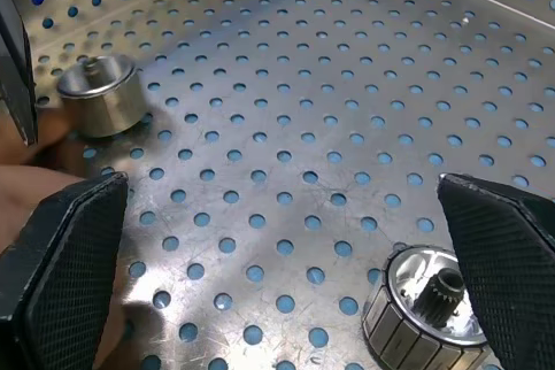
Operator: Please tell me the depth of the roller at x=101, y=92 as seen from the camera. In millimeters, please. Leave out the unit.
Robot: 186
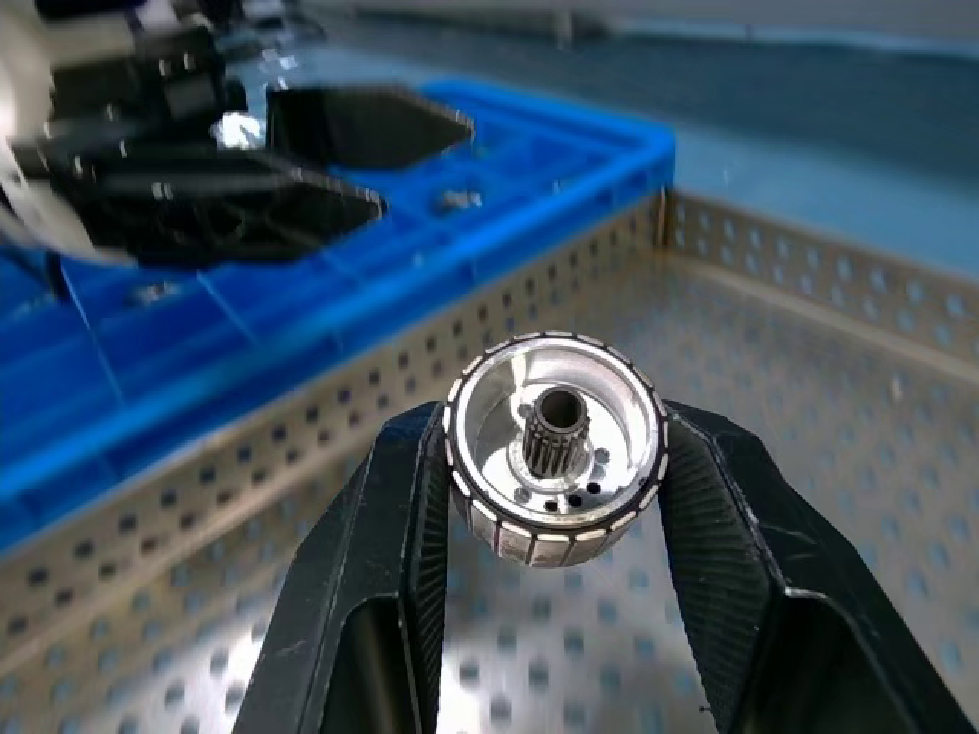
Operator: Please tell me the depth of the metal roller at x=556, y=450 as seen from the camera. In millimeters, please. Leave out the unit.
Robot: 82
